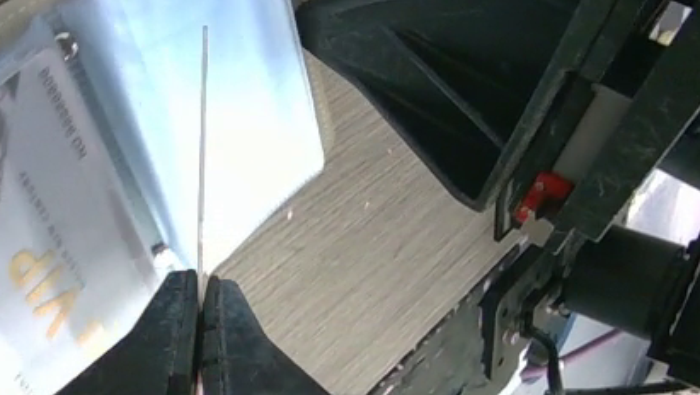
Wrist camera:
Question: Can you tell how far the spot at [177, 332] is from the camera?
A) 0.105 metres
B) 0.064 metres
C) 0.171 metres
Answer: A)

Question: Find the distance between the spot at [183, 159] and the spot at [142, 7].
A) 0.065 metres
B) 0.044 metres
Answer: B)

Question: The spot at [620, 193] to the spot at [462, 366], how far?
A) 0.146 metres
B) 0.071 metres
C) 0.299 metres
Answer: C)

Question: I need to know which is nearer the camera, the spot at [142, 7] or the spot at [375, 280].
A) the spot at [142, 7]
B) the spot at [375, 280]
Answer: A)

Question: Work out how far the spot at [290, 263] is from the camera's viewpoint.
A) 0.126 metres
B) 0.278 metres
Answer: B)

